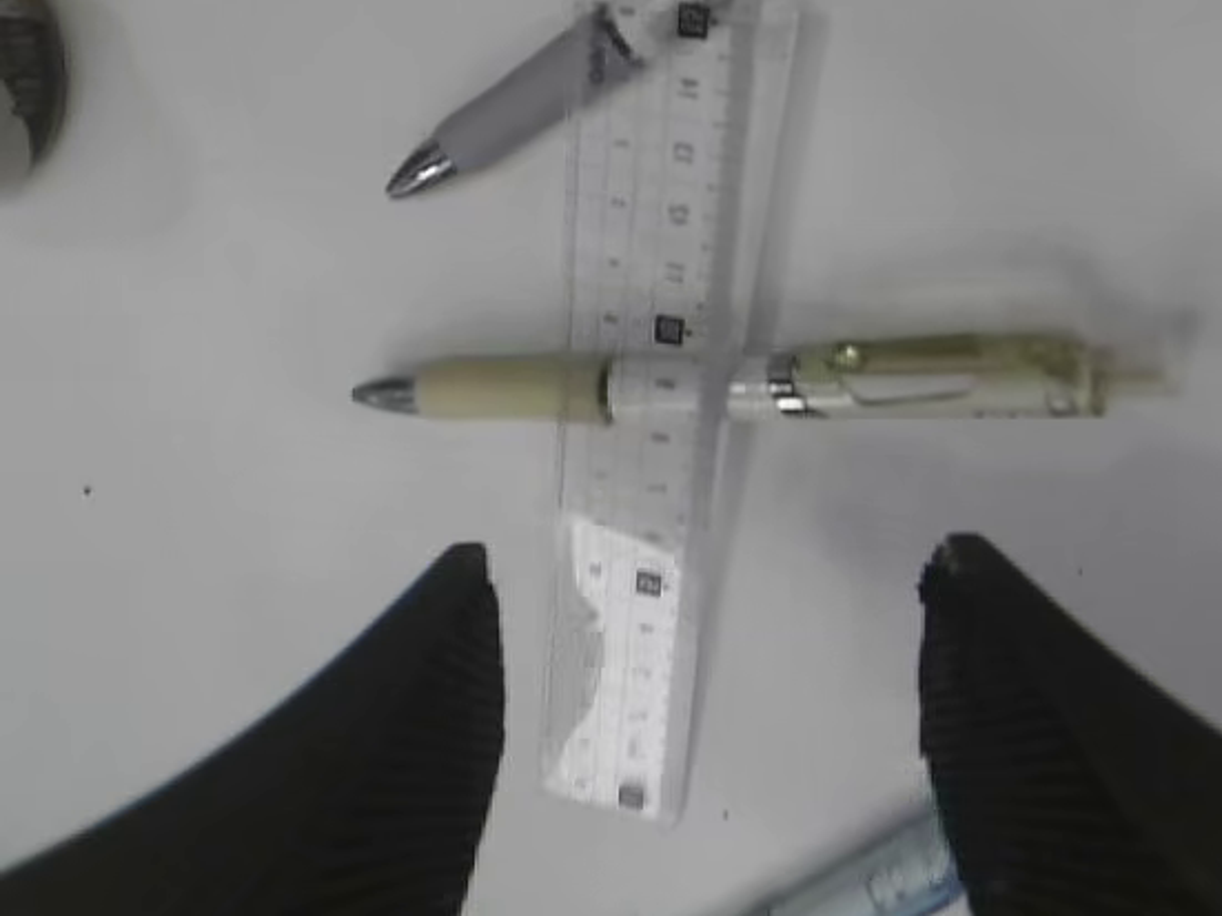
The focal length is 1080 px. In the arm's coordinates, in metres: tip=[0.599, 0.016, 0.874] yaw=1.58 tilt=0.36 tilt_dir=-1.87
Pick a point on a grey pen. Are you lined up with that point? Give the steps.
Grey pen: pixel (644, 32)
Going straight down, the gripper lands at: (837, 363)
Offset right in the picture ≈ -0.039 m
Offset up in the picture ≈ 0.054 m
Picture right, in the arm's axes = (cos(yaw), sin(yaw)) = (cos(1.58), sin(1.58)) = (-0.009, 1.000)
Picture up, in the arm's axes = (-sin(yaw), cos(yaw)) = (-1.000, -0.009)
Move = offset right * picture right + offset up * picture up = -0.039 * (-0.009, 1.000) + 0.054 * (-1.000, -0.009) = (-0.054, -0.039) m
New position = tip + move = (0.599, 0.016) + (-0.054, -0.039) = (0.545, -0.023) m
Distance to move = sqrt((-0.054)^2 + (-0.039)^2) = 0.067 m
Lined up (within 0.02 m)? 0.067 >= 0.02, so no
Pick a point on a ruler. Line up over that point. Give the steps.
Ruler: pixel (657, 520)
Going straight down, the gripper lands at: (837, 363)
Offset right in the picture ≈ -0.034 m
Offset up in the picture ≈ -0.036 m
Picture right, in the arm's axes = (cos(yaw), sin(yaw)) = (cos(1.58), sin(1.58)) = (-0.009, 1.000)
Picture up, in the arm's axes = (-sin(yaw), cos(yaw)) = (-1.000, -0.009)
Move = offset right * picture right + offset up * picture up = -0.034 * (-0.009, 1.000) + (-0.036) * (-1.000, -0.009) = (0.036, -0.034) m
New position = tip + move = (0.599, 0.016) + (0.036, -0.034) = (0.635, -0.018) m
Distance to move = sqrt(0.036^2 + (-0.034)^2) = 0.050 m
Already lined up (within 0.02 m)? 0.050 >= 0.02, so no
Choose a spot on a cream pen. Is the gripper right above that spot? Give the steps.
Cream pen: pixel (757, 384)
Going straight down, the gripper lands at: (837, 363)
Offset right in the picture ≈ -0.015 m
Offset up in the picture ≈ -0.007 m
Picture right, in the arm's axes = (cos(yaw), sin(yaw)) = (cos(1.58), sin(1.58)) = (-0.009, 1.000)
Picture up, in the arm's axes = (-sin(yaw), cos(yaw)) = (-1.000, -0.009)
Move = offset right * picture right + offset up * picture up = -0.015 * (-0.009, 1.000) + (-0.007) * (-1.000, -0.009) = (0.007, -0.015) m
New position = tip + move = (0.599, 0.016) + (0.007, -0.015) = (0.606, 0.001) m
Distance to move = sqrt(0.007^2 + (-0.015)^2) = 0.017 m
Lined up (within 0.02 m)? 0.017 < 0.02, so yes
